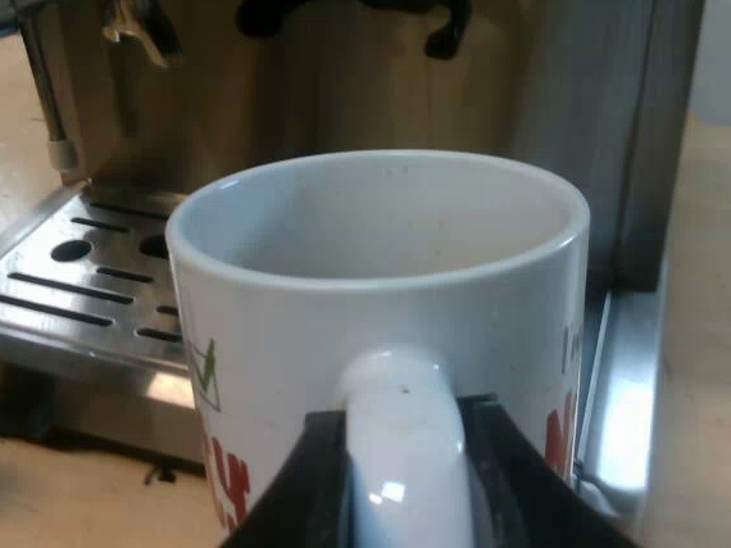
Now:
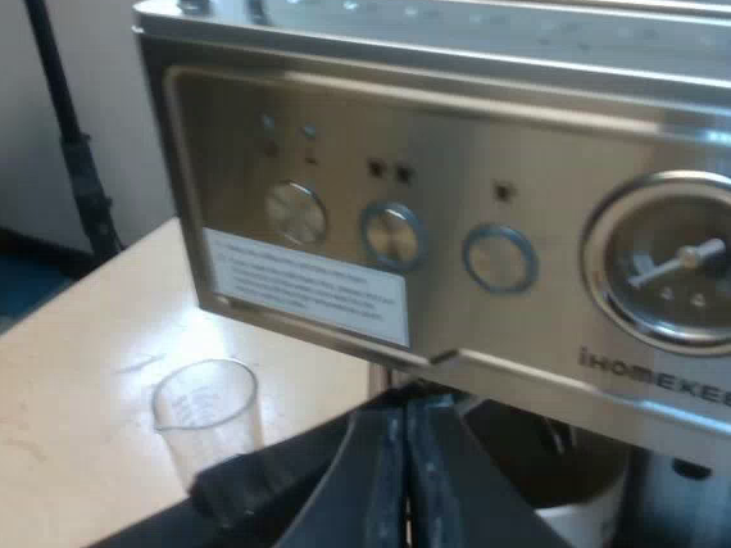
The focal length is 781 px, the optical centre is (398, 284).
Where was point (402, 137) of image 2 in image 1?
out of view
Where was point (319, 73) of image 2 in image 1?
out of view
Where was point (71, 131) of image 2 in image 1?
out of view
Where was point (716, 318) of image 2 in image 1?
out of view
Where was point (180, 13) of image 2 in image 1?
out of view
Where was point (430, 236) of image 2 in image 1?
out of view
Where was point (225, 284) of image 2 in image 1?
out of view
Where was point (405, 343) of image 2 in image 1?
out of view
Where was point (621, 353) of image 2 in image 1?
out of view
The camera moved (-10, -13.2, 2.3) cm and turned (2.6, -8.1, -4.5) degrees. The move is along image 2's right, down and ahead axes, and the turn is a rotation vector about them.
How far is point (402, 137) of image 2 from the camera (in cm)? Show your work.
Same point in image 1: out of view, so can't triangulate
Depth ≈ 19.4 cm
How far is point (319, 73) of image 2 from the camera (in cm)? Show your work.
Same point in image 1: out of view, so can't triangulate
Depth ≈ 19.5 cm
